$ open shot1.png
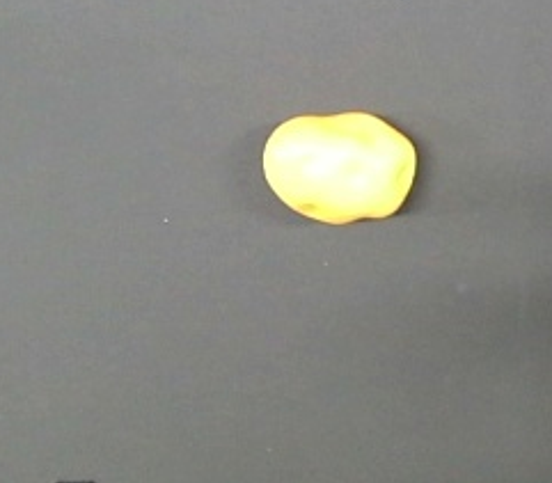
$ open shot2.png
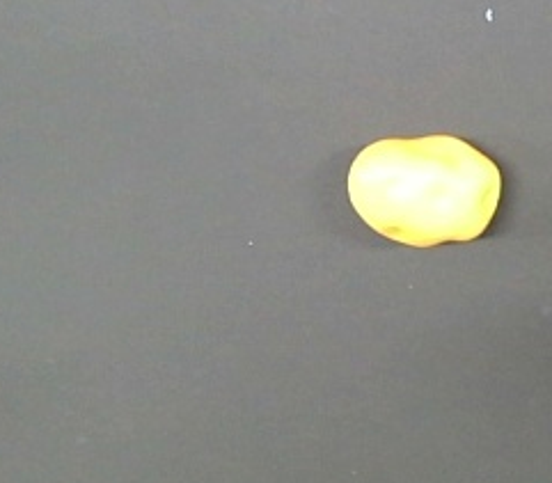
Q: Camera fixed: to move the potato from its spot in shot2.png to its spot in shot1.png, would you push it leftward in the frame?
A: yes
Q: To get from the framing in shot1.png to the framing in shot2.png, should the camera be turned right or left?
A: left
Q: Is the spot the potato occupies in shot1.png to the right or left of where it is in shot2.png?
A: left
